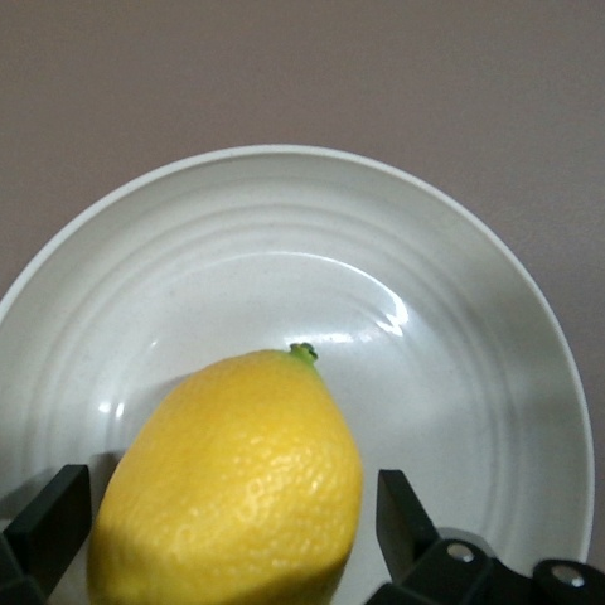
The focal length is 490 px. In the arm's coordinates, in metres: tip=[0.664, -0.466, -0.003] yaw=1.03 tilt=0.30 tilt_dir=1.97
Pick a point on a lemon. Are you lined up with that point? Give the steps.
Lemon: at (236, 485)
Where the gripper would land: (234, 492)
Gap right in the image ~ -0.007 m
Gap up in the image ~ 0.015 m
Image right, in the arm's axes = (cos(yaw), sin(yaw)) = (cos(1.03), sin(1.03)) = (0.515, 0.857)
Image up, in the arm's axes = (-sin(yaw), cos(yaw)) = (-0.857, 0.515)
Move = gap right * image right + gap up * image up = -0.007 * (0.515, 0.857) + 0.015 * (-0.857, 0.515) = (-0.016, 0.002) m
Target = tip + move = (0.664, -0.466) + (-0.016, 0.002) = (0.648, -0.464) m
Distance to move = sqrt((-0.016)**2 + 0.002**2) = 0.016 m
Lined up (within 0.02 m)? 0.016 < 0.02, so yes
